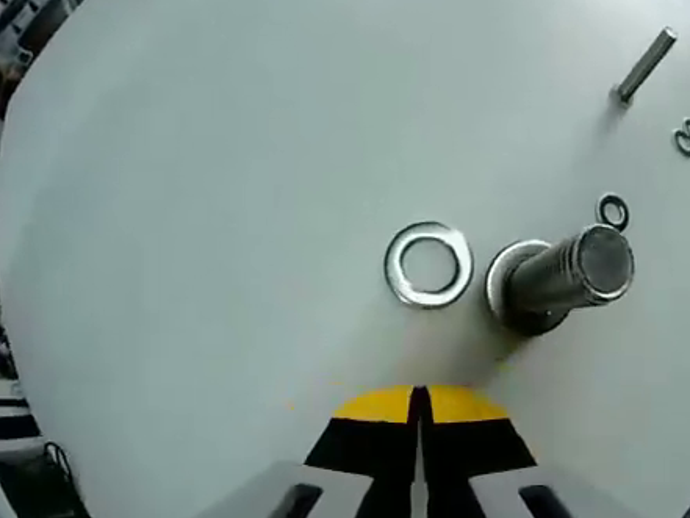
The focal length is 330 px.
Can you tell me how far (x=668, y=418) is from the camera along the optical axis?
89 millimetres

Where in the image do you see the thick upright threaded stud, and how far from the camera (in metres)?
(565, 277), 0.065 metres

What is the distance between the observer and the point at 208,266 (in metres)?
0.15

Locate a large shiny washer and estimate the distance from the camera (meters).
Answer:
(426,265), 0.132 meters

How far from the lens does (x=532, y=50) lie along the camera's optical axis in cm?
14.2

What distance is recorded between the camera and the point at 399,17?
16.4 cm

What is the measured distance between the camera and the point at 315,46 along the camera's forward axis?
170 mm

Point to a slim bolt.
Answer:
[645,63]

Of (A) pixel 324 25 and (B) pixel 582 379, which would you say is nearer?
(B) pixel 582 379

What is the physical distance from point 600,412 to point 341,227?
0.14 metres

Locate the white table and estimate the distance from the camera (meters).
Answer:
(254, 108), 0.168 meters

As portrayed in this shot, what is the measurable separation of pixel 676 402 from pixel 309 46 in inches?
11.37

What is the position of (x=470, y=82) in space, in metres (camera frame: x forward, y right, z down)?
(0.145, 0.061, -0.092)

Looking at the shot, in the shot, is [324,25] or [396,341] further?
[324,25]

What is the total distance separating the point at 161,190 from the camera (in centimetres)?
17.1

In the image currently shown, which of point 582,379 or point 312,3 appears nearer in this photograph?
point 582,379

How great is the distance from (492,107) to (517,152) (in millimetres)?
28

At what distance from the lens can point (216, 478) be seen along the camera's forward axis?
0.13 m

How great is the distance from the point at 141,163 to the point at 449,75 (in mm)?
194

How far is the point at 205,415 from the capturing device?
0.14 m

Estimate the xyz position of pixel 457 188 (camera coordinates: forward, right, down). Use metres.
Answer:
(0.135, 0.048, -0.031)

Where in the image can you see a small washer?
[614, 208]
